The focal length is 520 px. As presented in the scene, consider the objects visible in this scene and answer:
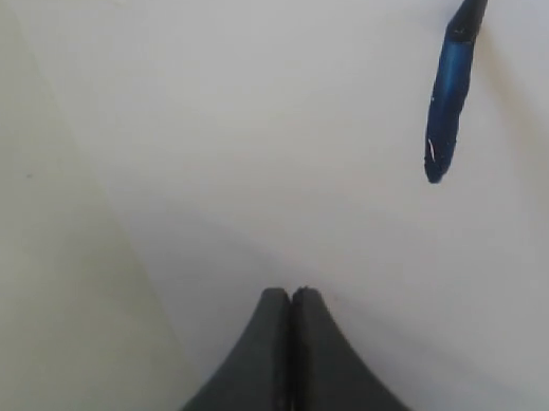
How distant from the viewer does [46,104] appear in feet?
0.50

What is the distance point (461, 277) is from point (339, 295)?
3.8cm

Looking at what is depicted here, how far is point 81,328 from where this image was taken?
12.5cm

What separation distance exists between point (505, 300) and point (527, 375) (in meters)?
0.02

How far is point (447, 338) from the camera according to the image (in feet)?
0.46

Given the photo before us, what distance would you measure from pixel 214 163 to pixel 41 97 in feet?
0.18

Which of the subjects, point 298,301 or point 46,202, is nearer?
point 298,301

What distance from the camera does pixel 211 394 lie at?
0.08 m

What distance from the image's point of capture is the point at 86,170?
14.6cm

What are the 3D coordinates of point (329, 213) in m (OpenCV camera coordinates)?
(0.016, 0.002, 0.154)

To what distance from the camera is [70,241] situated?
135mm

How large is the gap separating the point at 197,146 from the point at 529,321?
108 mm

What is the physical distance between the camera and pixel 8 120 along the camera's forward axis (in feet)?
0.49

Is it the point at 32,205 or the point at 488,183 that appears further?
the point at 488,183

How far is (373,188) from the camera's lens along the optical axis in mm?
161

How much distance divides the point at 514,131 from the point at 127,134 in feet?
0.44

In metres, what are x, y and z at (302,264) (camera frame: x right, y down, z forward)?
(0.008, 0.016, 0.144)

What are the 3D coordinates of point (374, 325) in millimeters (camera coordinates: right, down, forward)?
(27, 32, 139)

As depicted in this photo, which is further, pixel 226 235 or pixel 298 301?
pixel 226 235

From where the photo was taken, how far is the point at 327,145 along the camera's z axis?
0.545ft

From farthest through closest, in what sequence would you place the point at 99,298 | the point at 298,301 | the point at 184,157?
the point at 184,157 > the point at 99,298 > the point at 298,301

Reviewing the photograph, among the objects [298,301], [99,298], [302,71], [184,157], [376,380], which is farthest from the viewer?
[302,71]
